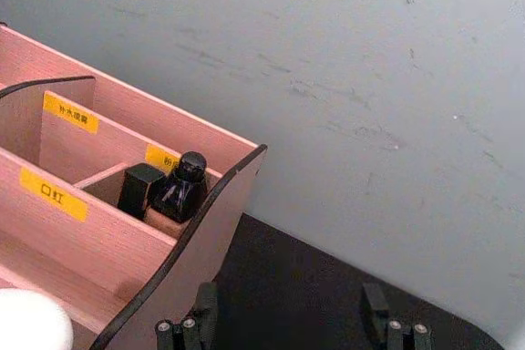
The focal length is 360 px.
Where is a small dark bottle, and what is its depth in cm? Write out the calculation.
Pixel: (180, 195)
Opposite edges: (167, 216), (204, 158)
Size in the image = √((204 − 167)² + (216 − 158)²) = 69 px
Real size ≈ 4.2 cm
Distance = focal length × real size / size in the image = 360 × 4.2 / 69 = 21.9 cm
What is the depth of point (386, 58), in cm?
35.8
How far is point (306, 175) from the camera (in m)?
0.426
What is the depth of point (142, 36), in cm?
42.2
